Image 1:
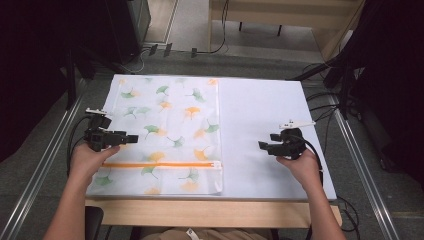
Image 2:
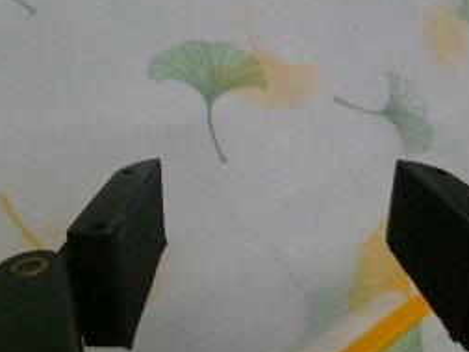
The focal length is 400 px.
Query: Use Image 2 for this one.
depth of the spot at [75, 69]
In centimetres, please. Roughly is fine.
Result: Around 17 cm
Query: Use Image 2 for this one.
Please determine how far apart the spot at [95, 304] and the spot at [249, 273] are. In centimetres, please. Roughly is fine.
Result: Around 10 cm
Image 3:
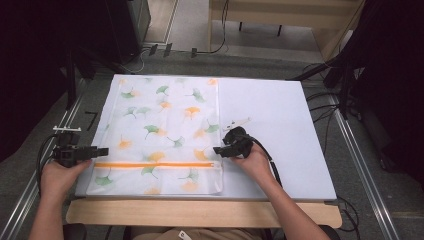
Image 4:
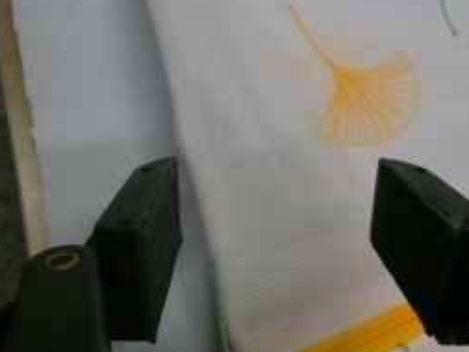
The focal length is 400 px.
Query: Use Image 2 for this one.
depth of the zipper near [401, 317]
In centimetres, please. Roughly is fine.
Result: Around 18 cm
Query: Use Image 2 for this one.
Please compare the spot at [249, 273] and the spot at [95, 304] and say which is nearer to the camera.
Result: The spot at [95, 304]
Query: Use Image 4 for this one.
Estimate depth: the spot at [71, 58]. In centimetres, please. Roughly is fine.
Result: Around 13 cm
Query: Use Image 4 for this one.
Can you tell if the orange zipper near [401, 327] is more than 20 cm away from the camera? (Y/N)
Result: N
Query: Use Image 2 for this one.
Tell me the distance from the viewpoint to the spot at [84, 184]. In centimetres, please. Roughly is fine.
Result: Around 15 cm
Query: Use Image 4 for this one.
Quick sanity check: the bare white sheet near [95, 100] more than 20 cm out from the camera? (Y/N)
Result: N
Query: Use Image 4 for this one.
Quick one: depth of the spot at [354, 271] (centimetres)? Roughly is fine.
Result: Around 14 cm
